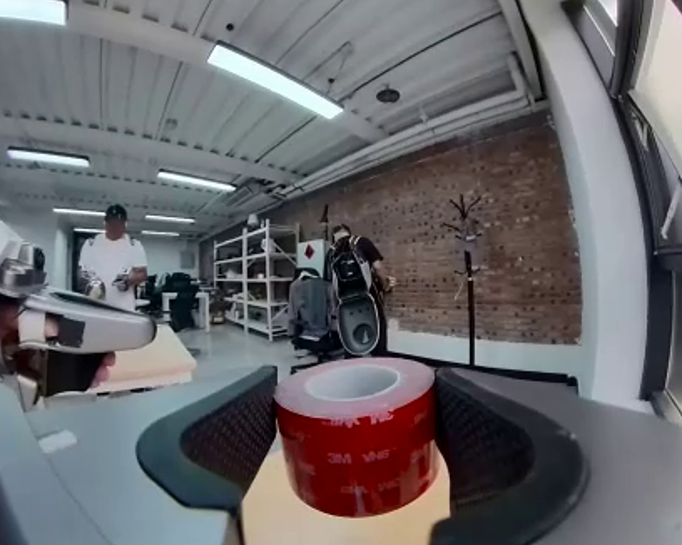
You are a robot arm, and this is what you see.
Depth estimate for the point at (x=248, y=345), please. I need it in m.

3.776 m

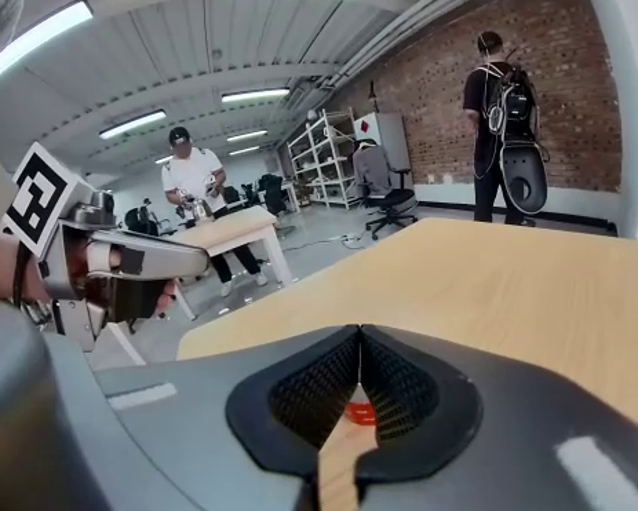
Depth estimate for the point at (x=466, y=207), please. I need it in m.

2.252 m

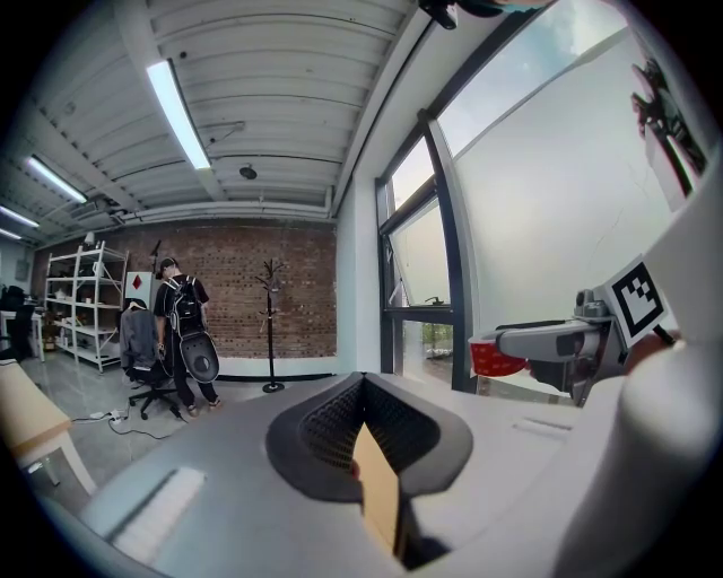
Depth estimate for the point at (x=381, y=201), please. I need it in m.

1.763 m

